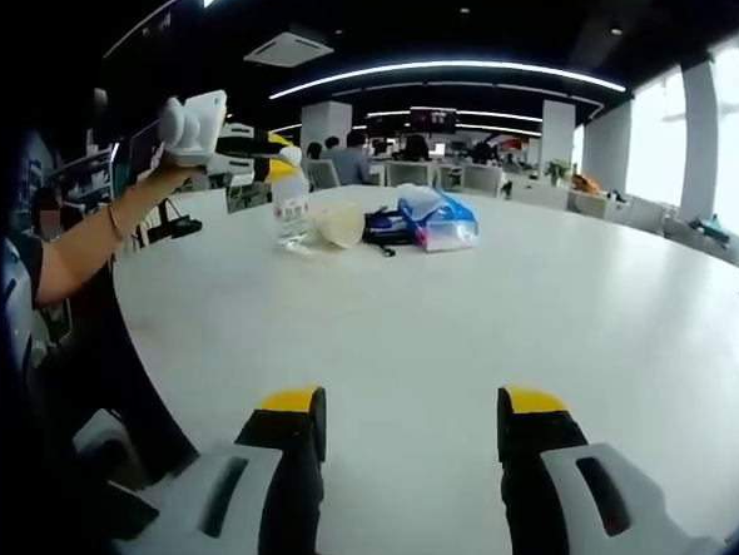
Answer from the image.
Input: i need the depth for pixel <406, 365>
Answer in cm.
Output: roughly 20.4 cm
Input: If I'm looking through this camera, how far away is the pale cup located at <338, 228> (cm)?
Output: roughly 43.0 cm
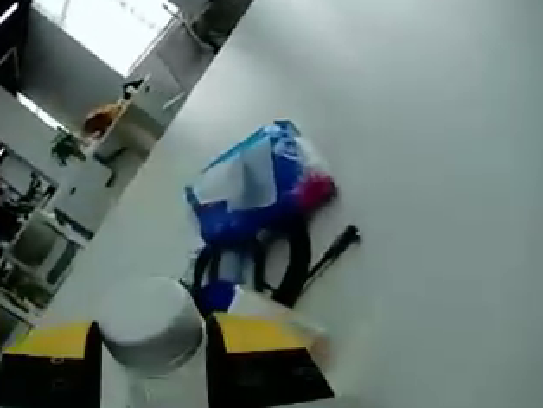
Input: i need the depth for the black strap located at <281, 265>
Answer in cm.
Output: roughly 34.5 cm
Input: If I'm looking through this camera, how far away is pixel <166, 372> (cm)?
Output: roughly 9.8 cm
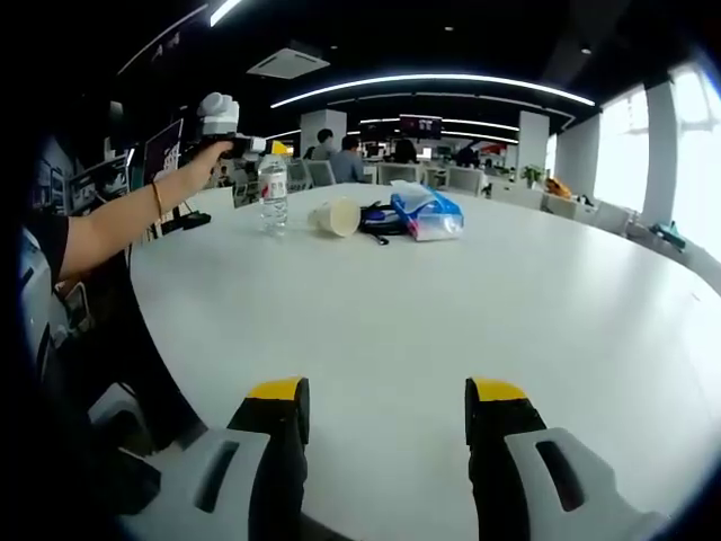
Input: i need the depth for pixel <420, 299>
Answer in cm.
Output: roughly 26.3 cm
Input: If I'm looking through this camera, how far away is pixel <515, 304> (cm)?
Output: roughly 25.2 cm
